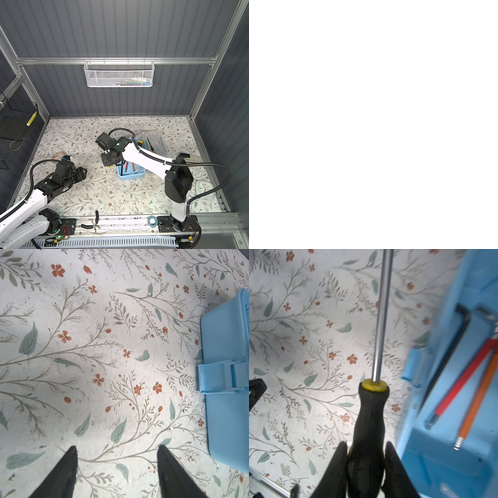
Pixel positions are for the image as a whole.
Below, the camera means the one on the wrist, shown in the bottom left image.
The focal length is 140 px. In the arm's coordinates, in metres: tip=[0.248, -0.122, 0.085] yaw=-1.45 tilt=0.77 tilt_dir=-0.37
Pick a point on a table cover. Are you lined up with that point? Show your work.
Table cover: pixel (68, 357)
Where the gripper would land if lowered straight down: (88, 433)
Error right in the image ~ -0.027 m
Error up in the image ~ 0.082 m
Image right, in the arm's axes = (cos(yaw), sin(yaw)) = (cos(-1.45), sin(-1.45)) = (0.121, -0.993)
Image up, in the arm's axes = (-sin(yaw), cos(yaw)) = (0.993, 0.121)
Move = error right * image right + error up * image up = -0.027 * (0.121, -0.993) + 0.082 * (0.993, 0.121) = (0.078, 0.037) m
Target = tip + move = (0.248, -0.122) + (0.078, 0.037) = (0.326, -0.085) m
Length of the move = sqrt(0.078**2 + 0.037**2) = 0.086 m
Lined up (within 0.02 m)? 0.086 >= 0.02, so no
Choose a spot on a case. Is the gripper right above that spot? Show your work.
Case: pixel (230, 421)
Where the gripper would land if lowered straight down: (88, 433)
Error right in the image ~ 0.202 m
Error up in the image ~ 0.005 m
Image right, in the arm's axes = (cos(yaw), sin(yaw)) = (cos(-1.45), sin(-1.45)) = (0.121, -0.993)
Image up, in the arm's axes = (-sin(yaw), cos(yaw)) = (0.993, 0.121)
Move = error right * image right + error up * image up = 0.202 * (0.121, -0.993) + 0.005 * (0.993, 0.121) = (0.029, -0.200) m
Target = tip + move = (0.248, -0.122) + (0.029, -0.200) = (0.277, -0.322) m
Length of the move = sqrt(0.029**2 + (-0.200)**2) = 0.202 m
Lined up (within 0.02 m)? 0.202 >= 0.02, so no
